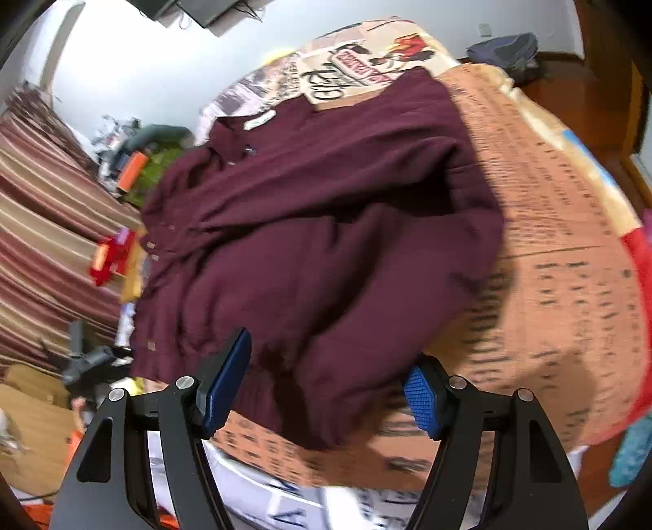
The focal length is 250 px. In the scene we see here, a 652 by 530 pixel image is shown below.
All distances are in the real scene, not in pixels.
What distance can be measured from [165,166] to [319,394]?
1916 mm

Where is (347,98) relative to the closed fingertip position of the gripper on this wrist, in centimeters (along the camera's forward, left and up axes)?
(22.9, -5.0, 33.2)

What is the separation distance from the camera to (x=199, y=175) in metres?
0.380

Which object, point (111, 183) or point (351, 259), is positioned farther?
point (111, 183)

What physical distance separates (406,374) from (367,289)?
0.140 ft

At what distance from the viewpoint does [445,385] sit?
0.068 meters

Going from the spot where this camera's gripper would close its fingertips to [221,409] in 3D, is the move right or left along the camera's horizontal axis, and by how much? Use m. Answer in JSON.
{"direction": "left", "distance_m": 0.033}

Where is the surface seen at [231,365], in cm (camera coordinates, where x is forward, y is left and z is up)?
(8.4, 3.1, -3.5)

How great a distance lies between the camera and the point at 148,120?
1358 millimetres

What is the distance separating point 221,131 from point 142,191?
1573 mm

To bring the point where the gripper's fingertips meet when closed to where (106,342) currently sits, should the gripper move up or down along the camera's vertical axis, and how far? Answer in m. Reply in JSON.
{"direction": "down", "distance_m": 0.493}

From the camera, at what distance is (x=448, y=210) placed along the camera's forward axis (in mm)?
110

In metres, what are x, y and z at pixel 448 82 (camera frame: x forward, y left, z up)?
(0.208, -0.157, 0.224)

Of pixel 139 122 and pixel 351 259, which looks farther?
pixel 139 122

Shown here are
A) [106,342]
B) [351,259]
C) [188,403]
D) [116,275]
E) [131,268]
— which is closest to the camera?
[188,403]

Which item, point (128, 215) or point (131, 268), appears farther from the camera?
point (128, 215)

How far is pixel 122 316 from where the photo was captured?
983 millimetres

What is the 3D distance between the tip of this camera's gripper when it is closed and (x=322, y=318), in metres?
0.019

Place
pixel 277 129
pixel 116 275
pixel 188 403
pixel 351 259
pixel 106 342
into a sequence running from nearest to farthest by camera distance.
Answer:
1. pixel 188 403
2. pixel 351 259
3. pixel 277 129
4. pixel 116 275
5. pixel 106 342

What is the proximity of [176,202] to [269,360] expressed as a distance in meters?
0.382

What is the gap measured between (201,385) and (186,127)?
203.6 centimetres

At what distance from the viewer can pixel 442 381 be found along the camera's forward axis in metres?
0.071

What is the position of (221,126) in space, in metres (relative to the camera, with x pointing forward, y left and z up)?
(0.356, 0.164, 0.244)

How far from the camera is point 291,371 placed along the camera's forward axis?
0.118 metres

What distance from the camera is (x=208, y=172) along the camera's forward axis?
14.31 inches

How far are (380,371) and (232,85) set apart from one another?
0.938m

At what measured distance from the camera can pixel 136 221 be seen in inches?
62.23
